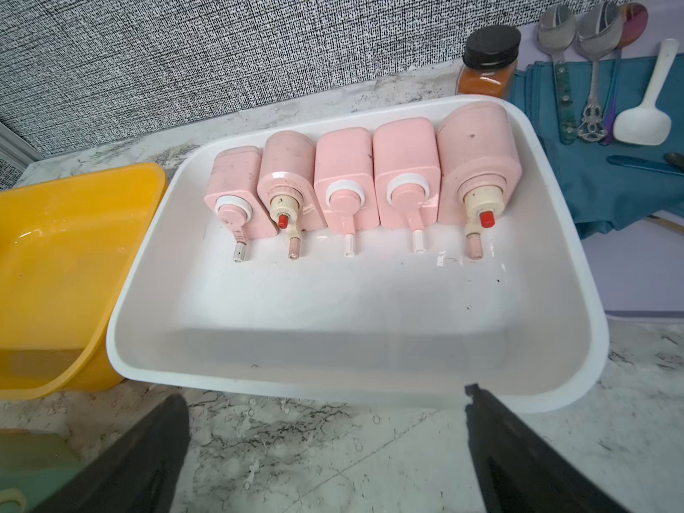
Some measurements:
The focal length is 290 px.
(1) How far laterally do the gripper fingers have to travel to be aligned with the white storage box at (392, 325)? Report lengths in mm.
Solution: 57 millimetres to the right
(2) Compute the distance along the gripper's forward axis from the finger tips to the pastel pink pencil sharpener at (232, 200). Report lengths in mm.
Solution: around 210 millimetres
(3) Is the pastel pink pencil sharpener at (232, 200) on the gripper's right or left side?
Solution: left
(4) Ignoring left-right and up-down, how far ahead of the fingers along the gripper's pointing direction is the white storage box at (392, 325)? Report lengths in mm.
Solution: around 139 millimetres
